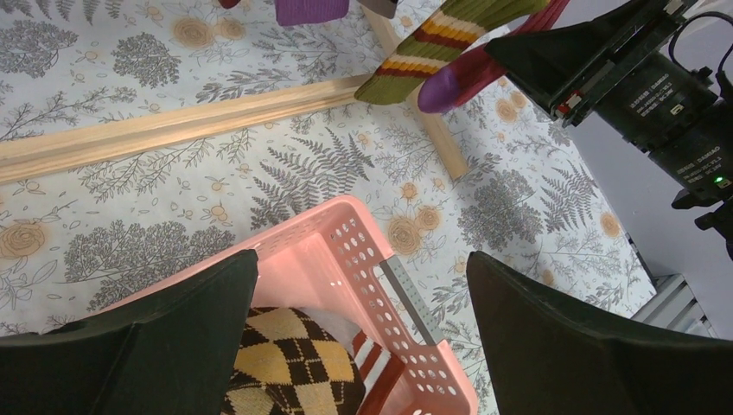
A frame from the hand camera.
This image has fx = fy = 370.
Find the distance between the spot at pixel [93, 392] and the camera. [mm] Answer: Approximately 61 millimetres.
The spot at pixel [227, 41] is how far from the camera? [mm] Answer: That's 403 millimetres.
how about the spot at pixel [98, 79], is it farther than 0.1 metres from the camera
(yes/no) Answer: yes
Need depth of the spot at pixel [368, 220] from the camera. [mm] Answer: The spot at pixel [368, 220] sits about 307 millimetres away.
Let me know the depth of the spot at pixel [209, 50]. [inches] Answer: Maybe 15.4 inches.
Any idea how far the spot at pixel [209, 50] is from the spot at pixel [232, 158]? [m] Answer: About 0.127 metres, straight-line.
